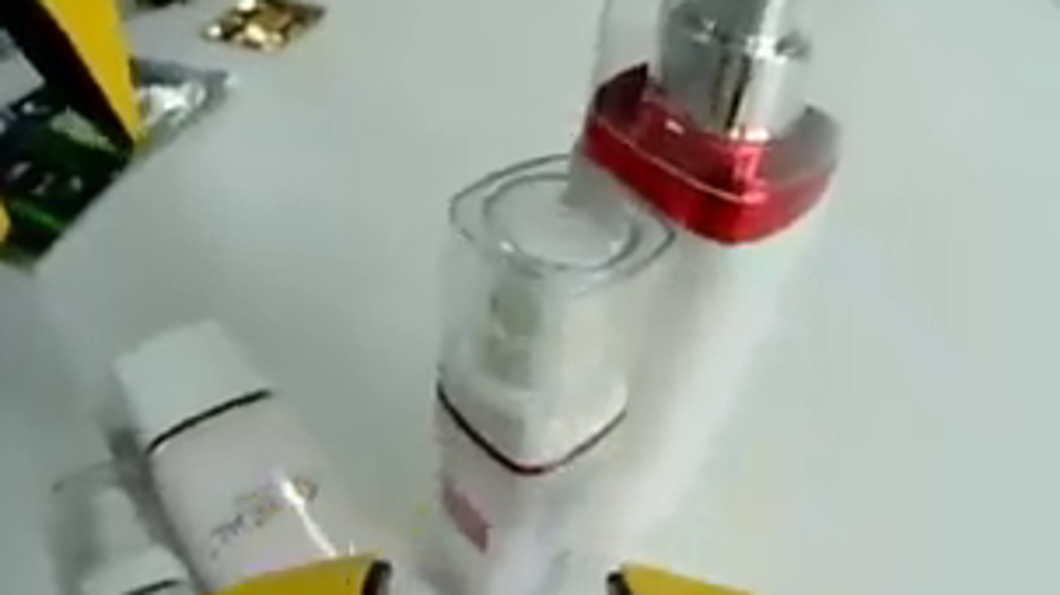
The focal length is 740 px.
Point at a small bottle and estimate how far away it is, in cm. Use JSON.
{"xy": [550, 264], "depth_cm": 10.1}
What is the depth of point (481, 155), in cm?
33.4
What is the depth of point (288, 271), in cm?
26.6
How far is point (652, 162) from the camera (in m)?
0.113
